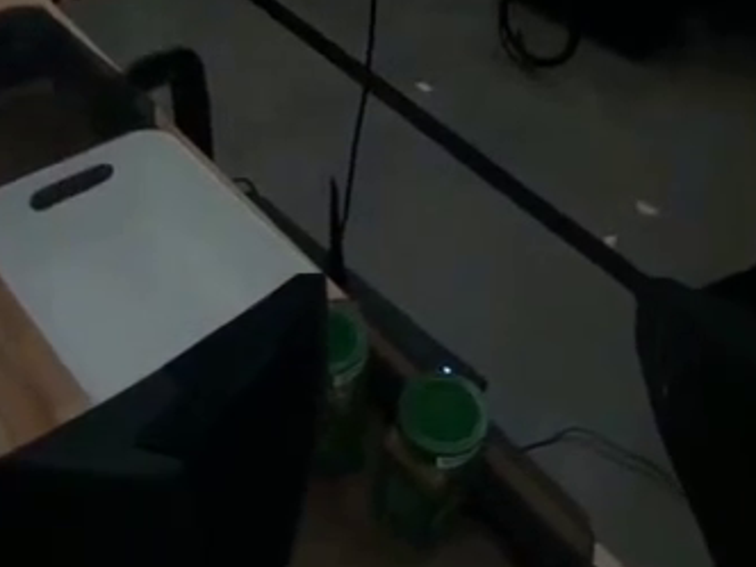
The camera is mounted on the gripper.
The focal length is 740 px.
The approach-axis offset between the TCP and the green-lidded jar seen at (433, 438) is 18.5 cm.
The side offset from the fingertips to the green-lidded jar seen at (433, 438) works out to 0.5 cm to the left.
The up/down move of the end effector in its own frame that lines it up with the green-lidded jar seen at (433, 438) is 18.1 cm down.
